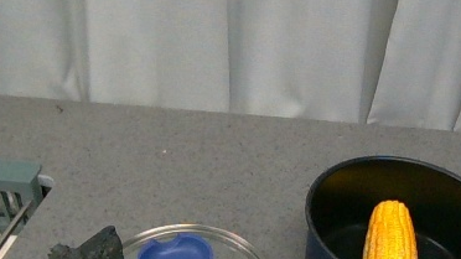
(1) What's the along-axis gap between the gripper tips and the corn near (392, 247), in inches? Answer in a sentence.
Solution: To be level with the corn near (392, 247), the gripper must still advance 9.4 in.
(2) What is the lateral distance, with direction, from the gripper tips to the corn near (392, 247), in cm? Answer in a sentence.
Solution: The lateral offset of the corn near (392, 247) from the gripper fingertips is 8.4 cm to the right.
